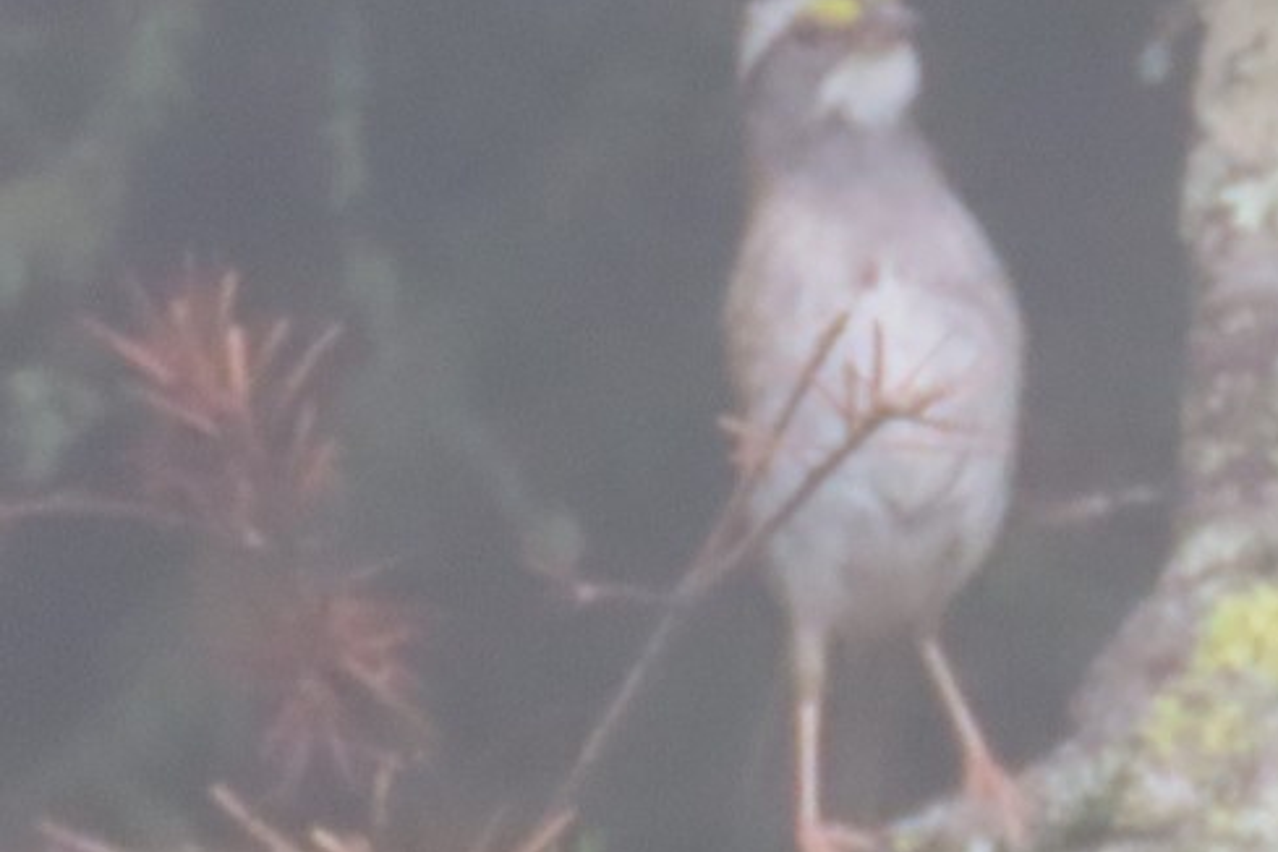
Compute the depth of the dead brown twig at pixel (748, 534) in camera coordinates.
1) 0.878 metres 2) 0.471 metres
1

